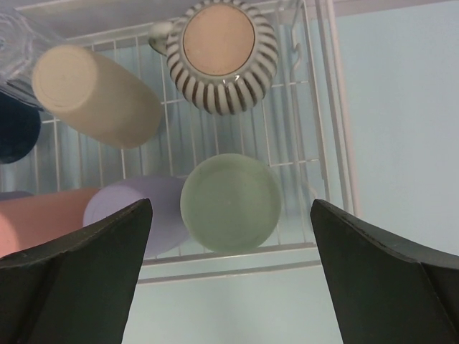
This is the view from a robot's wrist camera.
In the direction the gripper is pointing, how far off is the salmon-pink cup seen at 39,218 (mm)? 19 millimeters
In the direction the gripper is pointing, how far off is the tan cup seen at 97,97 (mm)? 94 millimeters
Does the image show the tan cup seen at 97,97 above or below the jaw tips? Above
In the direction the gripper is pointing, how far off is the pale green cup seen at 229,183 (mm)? 20 millimeters
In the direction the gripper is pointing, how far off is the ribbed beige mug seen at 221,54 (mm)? 133 millimeters
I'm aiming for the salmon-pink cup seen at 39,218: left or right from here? Left
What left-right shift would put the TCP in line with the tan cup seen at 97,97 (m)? Left: 0.100 meters
